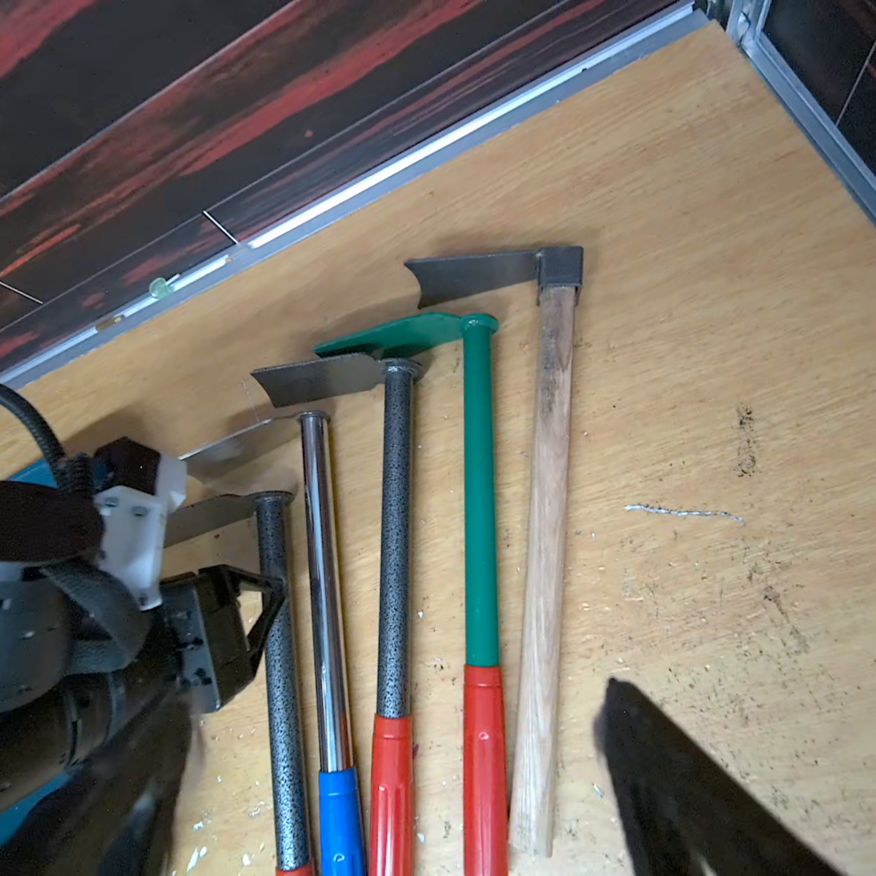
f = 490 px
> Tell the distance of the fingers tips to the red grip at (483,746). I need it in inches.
9.5
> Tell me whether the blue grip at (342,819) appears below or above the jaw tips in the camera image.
below
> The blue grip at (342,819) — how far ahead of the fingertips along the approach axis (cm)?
11.3
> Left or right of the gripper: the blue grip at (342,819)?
left
